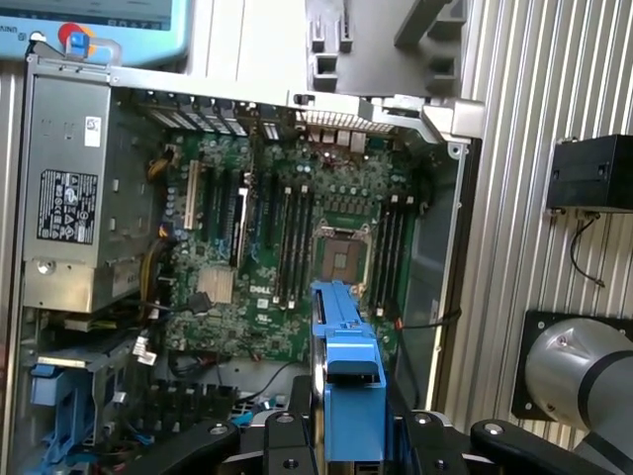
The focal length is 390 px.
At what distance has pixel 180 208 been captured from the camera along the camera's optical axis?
1.636ft

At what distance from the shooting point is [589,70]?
0.53 m

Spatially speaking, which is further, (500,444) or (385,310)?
(385,310)

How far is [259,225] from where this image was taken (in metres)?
0.51

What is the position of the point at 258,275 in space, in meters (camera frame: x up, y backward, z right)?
(-0.044, -0.513, -0.075)

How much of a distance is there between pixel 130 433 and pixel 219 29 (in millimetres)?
501

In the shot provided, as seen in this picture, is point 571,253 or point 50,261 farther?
point 571,253

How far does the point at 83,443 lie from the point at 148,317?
0.15 m

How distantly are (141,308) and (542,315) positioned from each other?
532 mm

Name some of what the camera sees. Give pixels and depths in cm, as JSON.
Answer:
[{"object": "motherboard", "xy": [296, 229], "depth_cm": 50.5}, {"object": "arm joint", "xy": [579, 366], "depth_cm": 48.3}]

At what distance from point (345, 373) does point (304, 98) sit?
288mm

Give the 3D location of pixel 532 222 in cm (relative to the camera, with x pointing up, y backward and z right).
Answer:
(2.8, -54.2, 30.4)

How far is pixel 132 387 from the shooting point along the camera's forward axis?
458 mm

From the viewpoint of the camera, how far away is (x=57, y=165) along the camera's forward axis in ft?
1.14

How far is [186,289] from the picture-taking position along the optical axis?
1.674 ft

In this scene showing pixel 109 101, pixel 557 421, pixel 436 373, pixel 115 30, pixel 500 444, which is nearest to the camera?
pixel 500 444

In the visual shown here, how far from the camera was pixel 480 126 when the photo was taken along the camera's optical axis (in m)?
0.36

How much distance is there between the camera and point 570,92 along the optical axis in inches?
20.93
